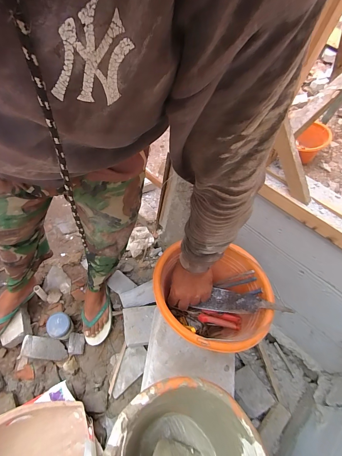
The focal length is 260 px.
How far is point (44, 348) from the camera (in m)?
1.014
